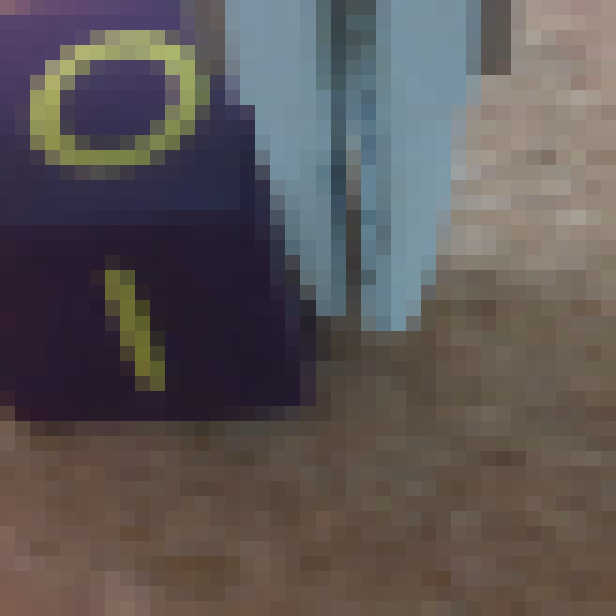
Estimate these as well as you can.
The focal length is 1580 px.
[request] Estimate how far from the lens the purple block near x=97, y=217 is. I need it in centimetres.
[reply] 16.8
[request] Which is closer: pixel x=22, y=368, pixel x=308, y=593?
[reply] pixel x=308, y=593
[request] Compute the norm of the vector from the purple block near x=97, y=217 to pixel x=22, y=368. I need it in centimetres.
[reply] 3.3
